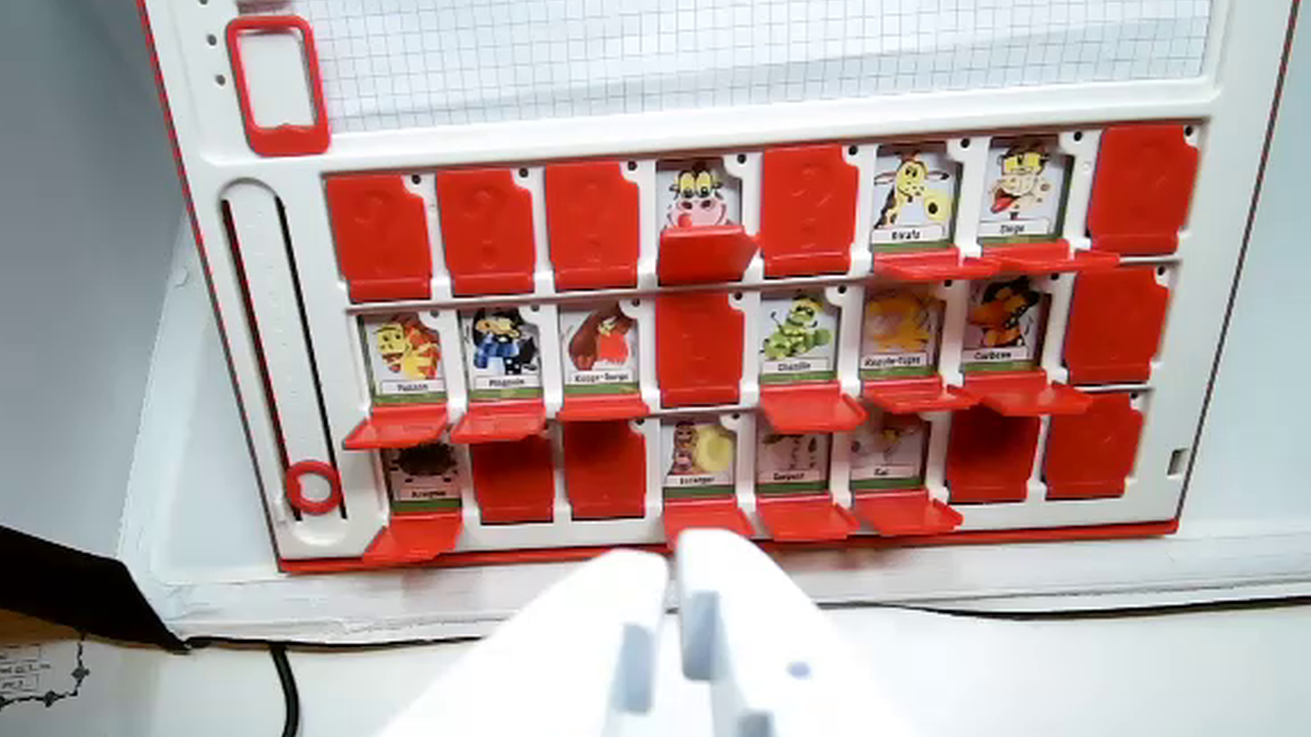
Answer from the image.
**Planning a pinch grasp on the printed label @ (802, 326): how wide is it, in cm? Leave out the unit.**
2.4

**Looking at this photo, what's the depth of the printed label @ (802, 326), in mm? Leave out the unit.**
256

